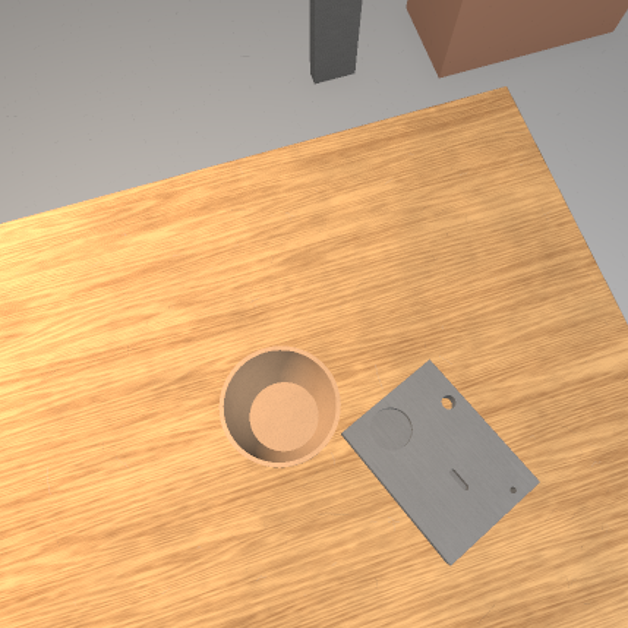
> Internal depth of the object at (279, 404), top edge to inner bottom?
Around 0.075 m
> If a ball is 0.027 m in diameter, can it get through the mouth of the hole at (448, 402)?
Nope
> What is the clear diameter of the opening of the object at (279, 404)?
Around 0.101 m
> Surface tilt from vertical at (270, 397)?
Around 89 deg
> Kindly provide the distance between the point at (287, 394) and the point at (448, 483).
Around 0.182 m
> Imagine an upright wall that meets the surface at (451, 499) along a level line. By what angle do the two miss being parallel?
Around 90 deg
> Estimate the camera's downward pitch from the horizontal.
Around 72 deg
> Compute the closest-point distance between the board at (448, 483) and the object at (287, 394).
Around 0.016 m
